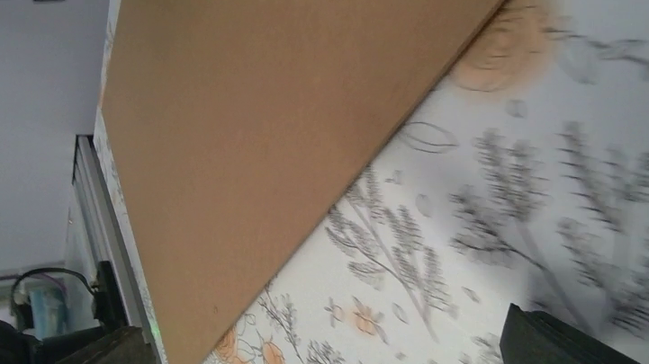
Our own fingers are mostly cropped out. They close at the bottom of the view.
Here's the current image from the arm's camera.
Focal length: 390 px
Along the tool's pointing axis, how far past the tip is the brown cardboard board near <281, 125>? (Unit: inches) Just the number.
3.7

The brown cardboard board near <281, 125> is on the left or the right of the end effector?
left

